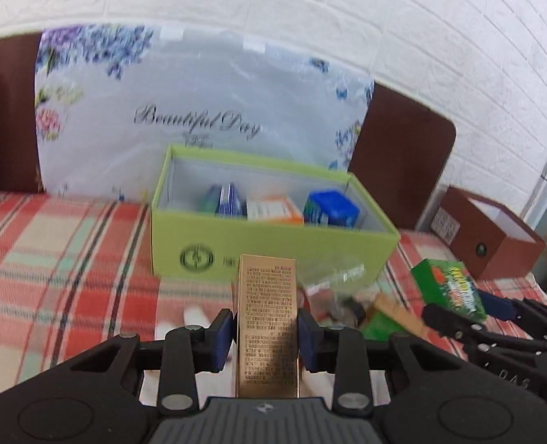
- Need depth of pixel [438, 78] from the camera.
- 43 centimetres
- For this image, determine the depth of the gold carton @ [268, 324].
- 13 centimetres
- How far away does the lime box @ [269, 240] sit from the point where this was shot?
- 30 centimetres
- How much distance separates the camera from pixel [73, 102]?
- 31 centimetres
